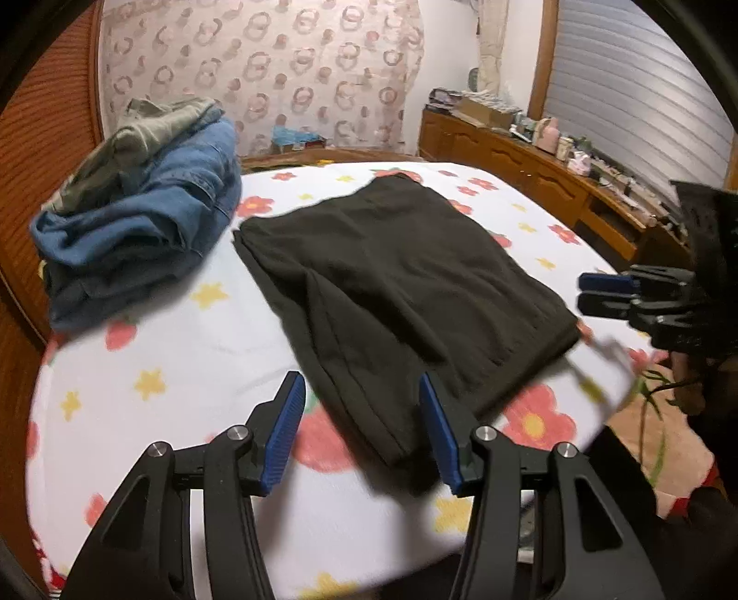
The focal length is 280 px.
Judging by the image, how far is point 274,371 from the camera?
0.15 meters

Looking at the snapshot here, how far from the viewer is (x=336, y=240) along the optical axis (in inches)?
9.07

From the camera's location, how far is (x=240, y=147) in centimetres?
156.4

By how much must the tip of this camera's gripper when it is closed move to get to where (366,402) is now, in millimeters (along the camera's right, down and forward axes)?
(3, 11, 5)

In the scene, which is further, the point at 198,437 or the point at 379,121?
the point at 379,121

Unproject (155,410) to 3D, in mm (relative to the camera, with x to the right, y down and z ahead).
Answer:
(-119, 58, 125)

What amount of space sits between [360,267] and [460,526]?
167 millimetres

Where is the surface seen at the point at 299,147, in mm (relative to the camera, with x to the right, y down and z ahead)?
(-390, -1012, 1544)

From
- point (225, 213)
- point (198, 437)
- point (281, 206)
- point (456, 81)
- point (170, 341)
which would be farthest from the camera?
point (456, 81)

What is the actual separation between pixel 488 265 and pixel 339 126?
1.95 meters

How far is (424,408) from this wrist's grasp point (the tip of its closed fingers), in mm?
34

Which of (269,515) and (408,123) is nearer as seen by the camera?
(269,515)

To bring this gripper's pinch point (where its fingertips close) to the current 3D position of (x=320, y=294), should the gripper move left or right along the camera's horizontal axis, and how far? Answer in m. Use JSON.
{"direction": "left", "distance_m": 0.026}

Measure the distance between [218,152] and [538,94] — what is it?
2.07 metres

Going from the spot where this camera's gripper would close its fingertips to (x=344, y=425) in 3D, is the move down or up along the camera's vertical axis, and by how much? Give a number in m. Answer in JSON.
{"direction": "down", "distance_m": 0.024}

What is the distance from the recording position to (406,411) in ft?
0.43

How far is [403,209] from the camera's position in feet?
0.89

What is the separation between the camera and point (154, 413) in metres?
0.12

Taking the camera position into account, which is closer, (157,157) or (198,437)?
(198,437)

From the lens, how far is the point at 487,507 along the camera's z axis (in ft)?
0.16

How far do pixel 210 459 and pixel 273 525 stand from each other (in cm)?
6.6

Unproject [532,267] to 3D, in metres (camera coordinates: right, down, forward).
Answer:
(0.175, -0.044, 0.254)

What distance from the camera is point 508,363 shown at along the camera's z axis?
0.476 ft

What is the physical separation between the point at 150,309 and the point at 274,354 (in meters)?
0.12

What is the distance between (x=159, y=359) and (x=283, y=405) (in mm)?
117

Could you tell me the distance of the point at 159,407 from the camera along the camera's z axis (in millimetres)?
127

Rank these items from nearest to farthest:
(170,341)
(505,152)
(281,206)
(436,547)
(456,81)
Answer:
(436,547) → (170,341) → (281,206) → (505,152) → (456,81)
